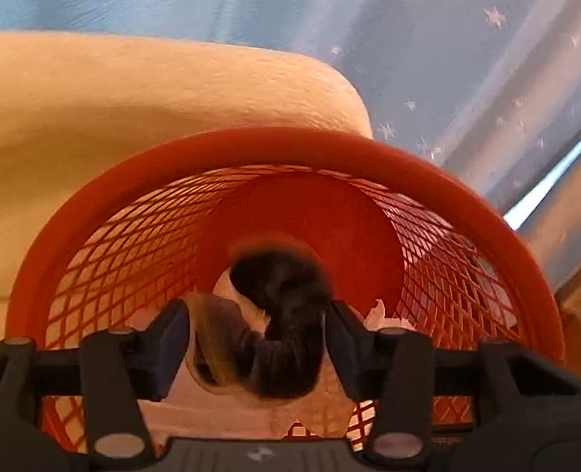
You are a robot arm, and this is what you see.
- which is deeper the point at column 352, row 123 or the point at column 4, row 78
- the point at column 352, row 123
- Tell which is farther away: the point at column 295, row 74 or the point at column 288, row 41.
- the point at column 288, row 41
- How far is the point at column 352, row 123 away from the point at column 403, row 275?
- around 9.9 cm
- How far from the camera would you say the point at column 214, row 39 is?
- around 37.6 cm
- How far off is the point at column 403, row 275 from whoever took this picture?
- around 29.0 cm
